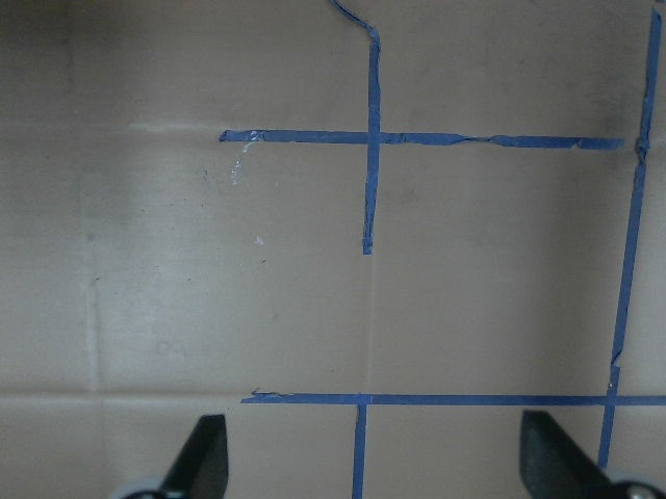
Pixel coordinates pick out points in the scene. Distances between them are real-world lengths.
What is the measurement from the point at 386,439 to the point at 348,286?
15.6 cm

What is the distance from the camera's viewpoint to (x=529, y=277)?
17.37 inches

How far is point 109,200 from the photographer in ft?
1.38

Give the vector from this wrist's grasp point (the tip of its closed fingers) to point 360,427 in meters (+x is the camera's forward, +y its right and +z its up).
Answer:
(0.302, 0.012, -0.113)

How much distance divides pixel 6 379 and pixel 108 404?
96mm

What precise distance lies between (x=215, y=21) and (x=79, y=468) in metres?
0.43

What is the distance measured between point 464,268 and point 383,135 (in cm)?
14.0

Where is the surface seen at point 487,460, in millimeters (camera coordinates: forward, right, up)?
(472, 149, -206)

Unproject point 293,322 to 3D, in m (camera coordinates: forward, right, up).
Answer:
(0.443, -0.038, -0.067)

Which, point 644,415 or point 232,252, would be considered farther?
point 644,415

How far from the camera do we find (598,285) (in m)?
0.44

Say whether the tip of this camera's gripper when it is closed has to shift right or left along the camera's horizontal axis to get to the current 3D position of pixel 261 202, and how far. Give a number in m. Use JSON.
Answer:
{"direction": "left", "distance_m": 0.076}

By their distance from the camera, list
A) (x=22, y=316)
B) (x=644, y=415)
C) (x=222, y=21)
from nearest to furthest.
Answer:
(x=222, y=21) < (x=22, y=316) < (x=644, y=415)

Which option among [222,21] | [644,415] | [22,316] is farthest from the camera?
[644,415]

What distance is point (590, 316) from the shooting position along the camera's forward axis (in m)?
0.45

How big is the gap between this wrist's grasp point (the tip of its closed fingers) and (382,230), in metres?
0.28

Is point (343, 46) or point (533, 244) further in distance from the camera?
point (533, 244)

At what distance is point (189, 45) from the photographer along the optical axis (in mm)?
400

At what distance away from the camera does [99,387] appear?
0.45 meters

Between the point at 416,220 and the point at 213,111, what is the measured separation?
199 mm

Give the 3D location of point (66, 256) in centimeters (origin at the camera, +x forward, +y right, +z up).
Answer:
(42.7, -23.8, -0.6)

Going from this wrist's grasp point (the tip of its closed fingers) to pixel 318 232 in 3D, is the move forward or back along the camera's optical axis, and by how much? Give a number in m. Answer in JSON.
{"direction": "forward", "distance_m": 0.269}

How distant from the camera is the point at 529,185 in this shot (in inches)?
16.81

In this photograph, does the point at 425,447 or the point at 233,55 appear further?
the point at 425,447

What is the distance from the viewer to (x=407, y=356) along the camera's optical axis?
0.45m

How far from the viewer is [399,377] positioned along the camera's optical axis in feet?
1.49

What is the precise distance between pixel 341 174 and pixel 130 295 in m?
0.22
